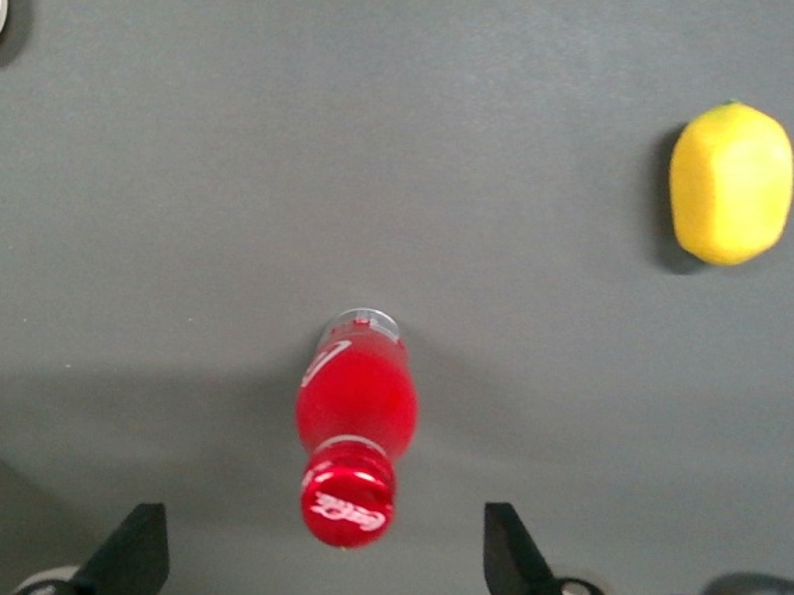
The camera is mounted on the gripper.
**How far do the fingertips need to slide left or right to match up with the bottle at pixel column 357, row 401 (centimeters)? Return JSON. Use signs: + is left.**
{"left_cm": -1.1}

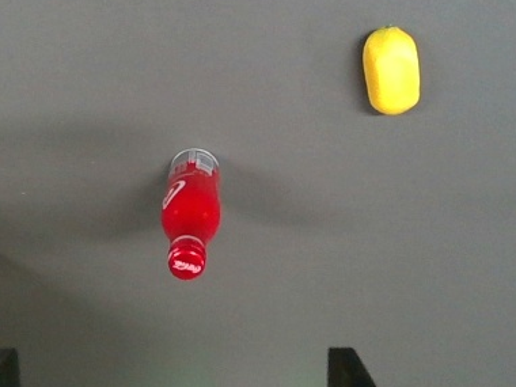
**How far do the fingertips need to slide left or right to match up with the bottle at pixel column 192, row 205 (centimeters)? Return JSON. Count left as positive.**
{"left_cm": -0.1}

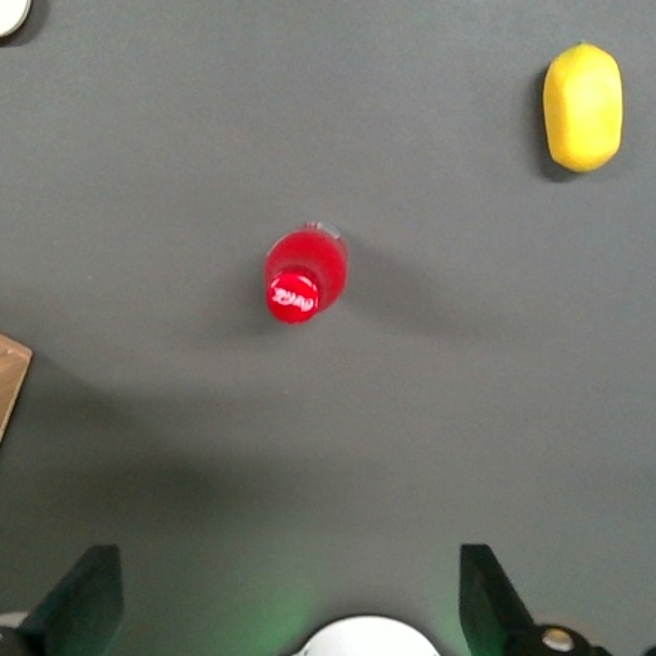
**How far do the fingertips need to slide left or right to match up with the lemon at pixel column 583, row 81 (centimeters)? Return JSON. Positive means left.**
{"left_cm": -18.3}

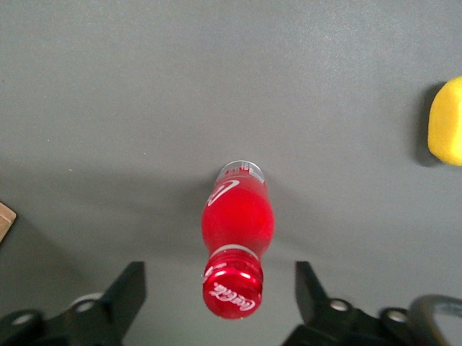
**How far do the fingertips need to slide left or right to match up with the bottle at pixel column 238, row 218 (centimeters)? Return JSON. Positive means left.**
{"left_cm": -1.2}

